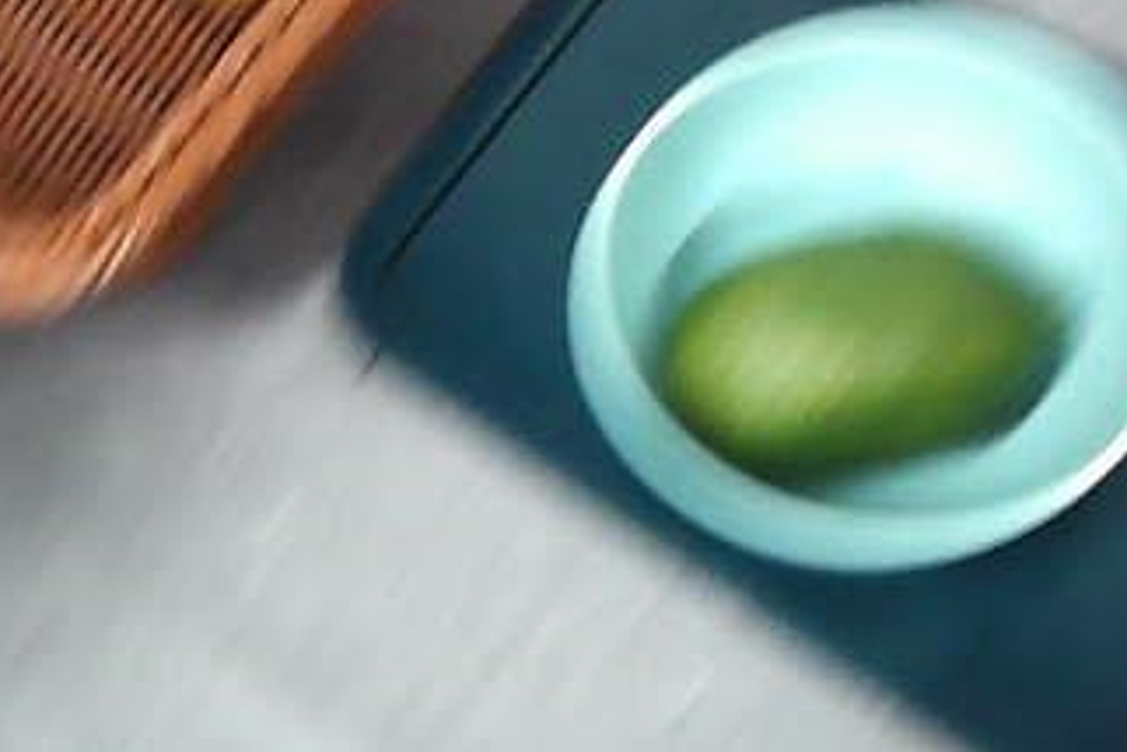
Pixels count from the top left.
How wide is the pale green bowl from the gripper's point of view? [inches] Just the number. 5.0
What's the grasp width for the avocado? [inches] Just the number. 1.9
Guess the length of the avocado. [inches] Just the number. 3.0
